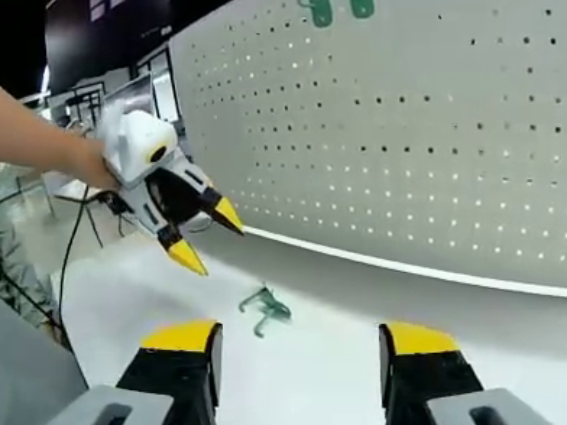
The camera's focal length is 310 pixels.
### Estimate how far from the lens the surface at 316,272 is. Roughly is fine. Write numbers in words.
three hundred ninety-one millimetres

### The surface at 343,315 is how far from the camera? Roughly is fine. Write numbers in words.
three hundred eight millimetres

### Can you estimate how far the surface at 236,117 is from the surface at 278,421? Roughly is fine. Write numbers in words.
three hundred ninety-three millimetres

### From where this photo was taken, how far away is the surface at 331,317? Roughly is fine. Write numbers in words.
three hundred ten millimetres

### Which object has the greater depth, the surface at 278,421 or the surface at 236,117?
the surface at 236,117

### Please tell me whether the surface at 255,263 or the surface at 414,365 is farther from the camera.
the surface at 255,263

